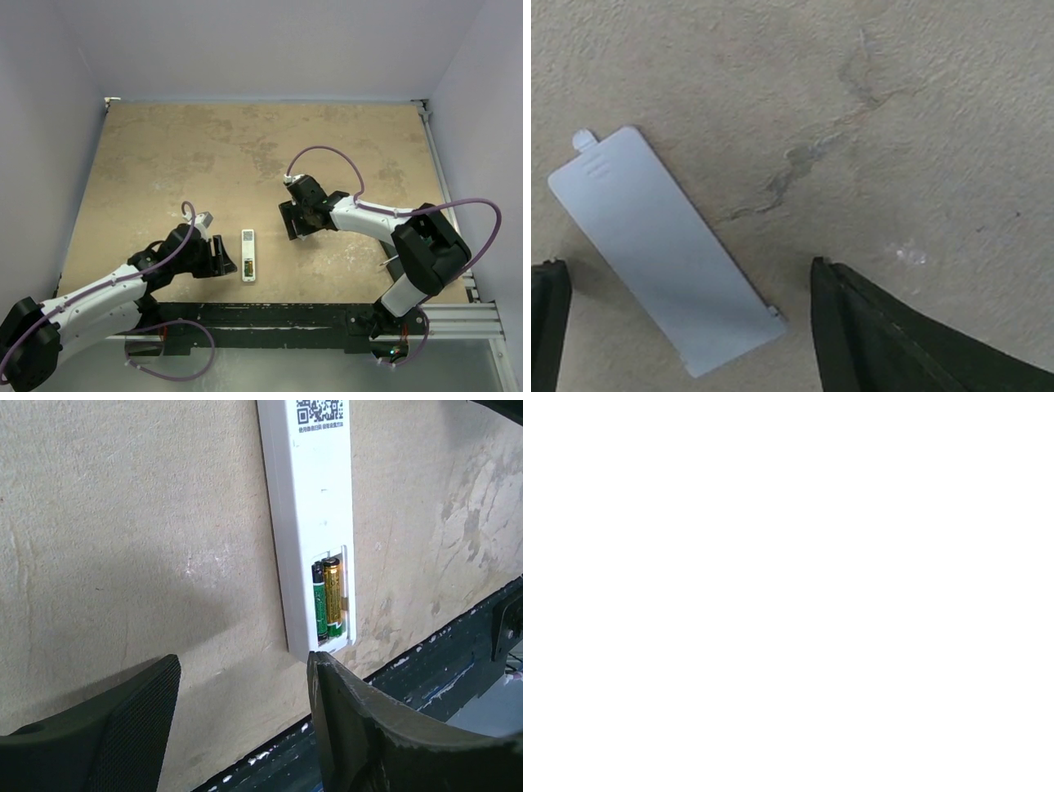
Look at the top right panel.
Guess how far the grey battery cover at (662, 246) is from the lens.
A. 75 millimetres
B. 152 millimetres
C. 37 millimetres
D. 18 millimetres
B
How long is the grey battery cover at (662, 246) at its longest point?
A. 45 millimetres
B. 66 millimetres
B
